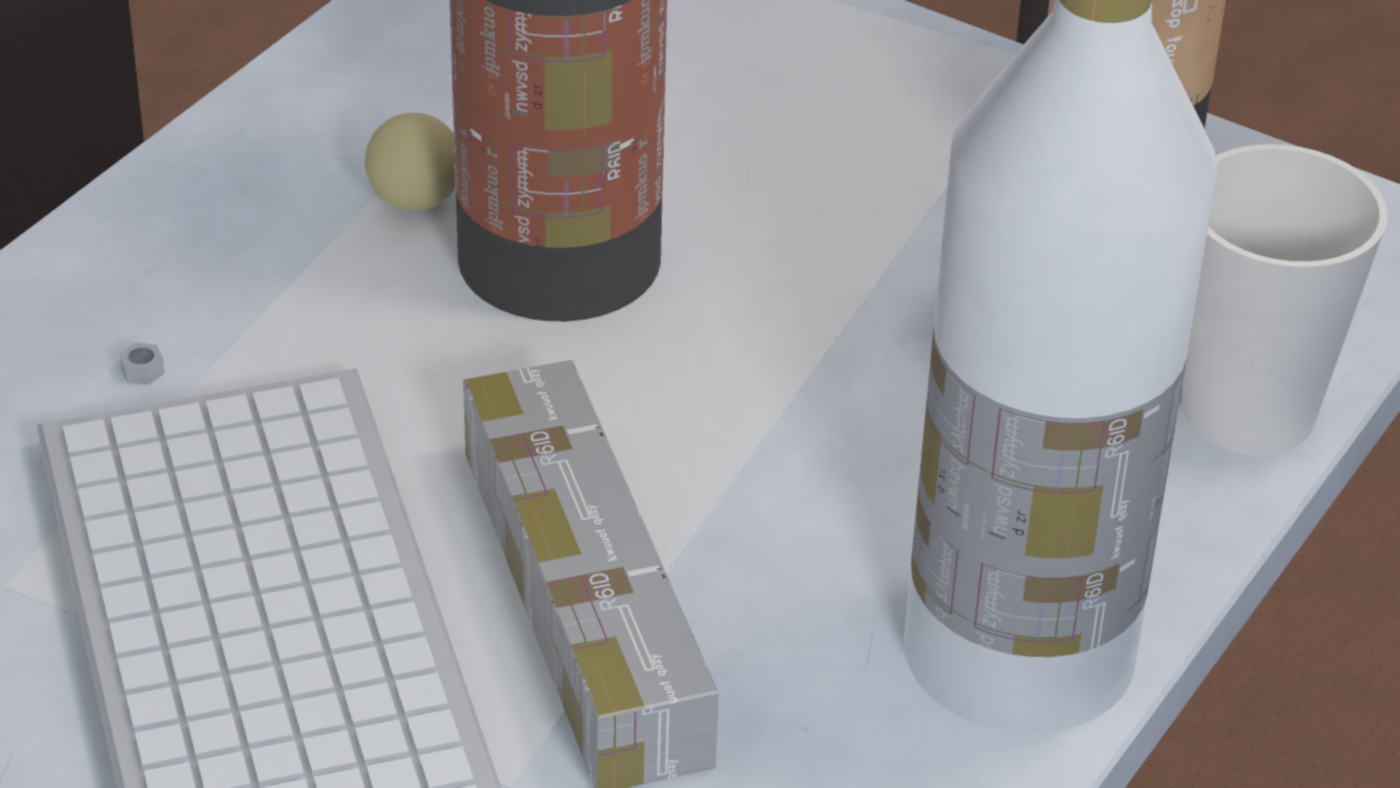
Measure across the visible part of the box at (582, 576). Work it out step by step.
Actual span ≈ 5.6 cm
Endpoints: (522, 600), (654, 549)
Apparent span = √((654 - 522)² + (600 - 549)²) = 142 px
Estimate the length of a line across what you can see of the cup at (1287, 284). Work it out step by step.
Actual span ≈ 12.4 cm
Endpoints: (1262, 454), (1307, 149)
Apparent span = √((1307 - 1262)² + (454 - 149)²) = 308 px
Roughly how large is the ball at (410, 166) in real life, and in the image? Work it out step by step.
Actual span ≈ 4.2 cm
Endpoints: (410, 113), (410, 210)
Apparent span = 210 - 113 = 97 px
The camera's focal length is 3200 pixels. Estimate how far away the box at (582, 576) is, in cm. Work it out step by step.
Depth = focal length · actual span / apparent span = 3200 · 5.6 / 142 = 126.2 cm
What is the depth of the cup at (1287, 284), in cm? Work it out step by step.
Depth = focal length · actual span / apparent span = 3200 · 12.4 / 308 = 128.8 cm
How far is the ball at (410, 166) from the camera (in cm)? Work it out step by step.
Depth = focal length · actual span / apparent span = 3200 · 4.2 / 97 = 138.6 cm
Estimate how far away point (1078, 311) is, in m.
1.05
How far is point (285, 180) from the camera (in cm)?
141.8
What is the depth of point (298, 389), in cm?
129.0
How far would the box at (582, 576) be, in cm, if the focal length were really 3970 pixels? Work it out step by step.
Depth = focal length · actual span / apparent span = 3970 · 5.6 / 142 = 156.6 cm
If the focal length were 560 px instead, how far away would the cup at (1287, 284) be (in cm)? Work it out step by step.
Depth = focal length · actual span / apparent span = 560 · 12.4 / 308 = 22.5 cm
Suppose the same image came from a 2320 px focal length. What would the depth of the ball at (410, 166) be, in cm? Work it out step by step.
Depth = focal length · actual span / apparent span = 2320 · 4.2 / 97 = 100.5 cm
